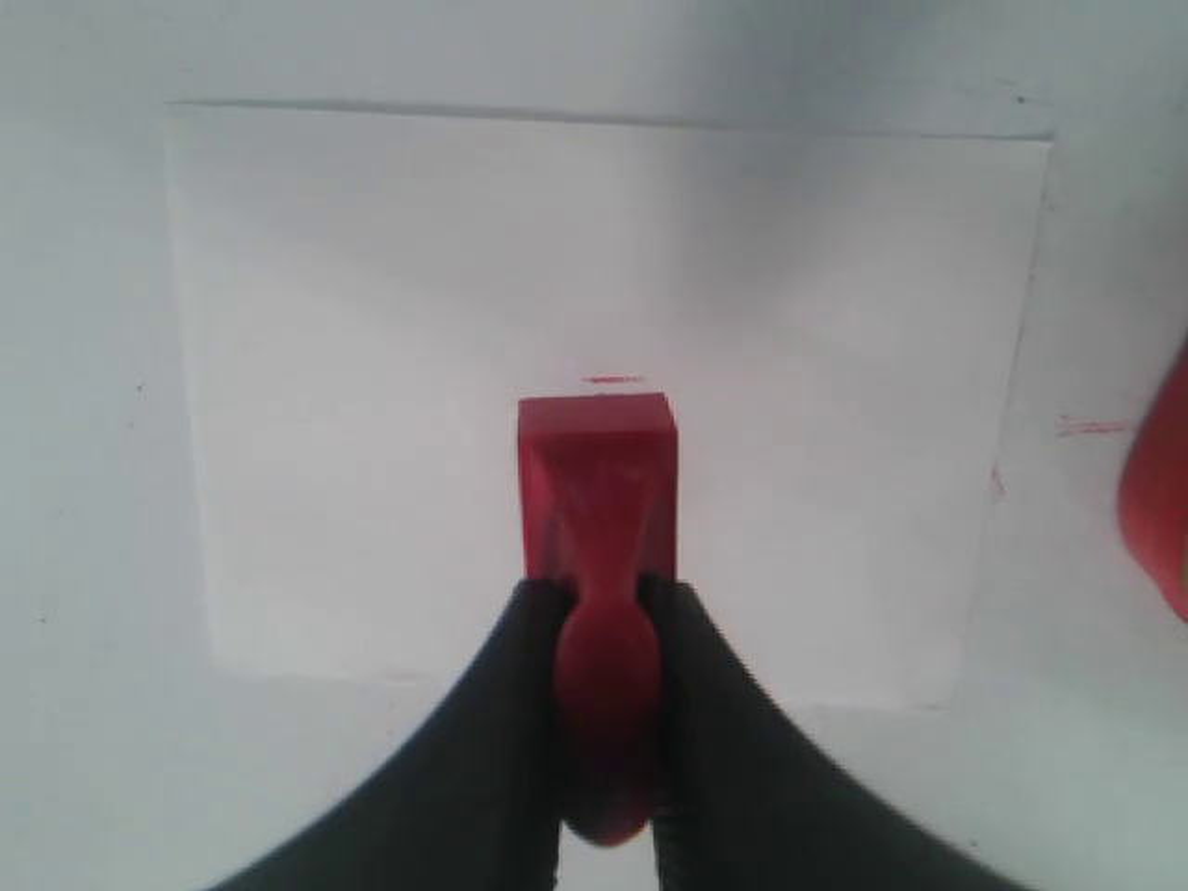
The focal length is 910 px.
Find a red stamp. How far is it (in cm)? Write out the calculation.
Position in the image: (594, 455)
Edges: (597, 396), (597, 843)
Span in the image = 843 - 396 = 447 px
Physical span ≈ 5.3 cm
Depth = focal length × physical span / span in the image = 910 × 5.3 / 447 = 10.8 cm
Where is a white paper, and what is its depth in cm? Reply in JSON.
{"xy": [336, 372], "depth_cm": 16.6}
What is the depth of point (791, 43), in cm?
14.8
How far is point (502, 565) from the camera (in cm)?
17.5
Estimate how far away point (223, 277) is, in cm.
16.2
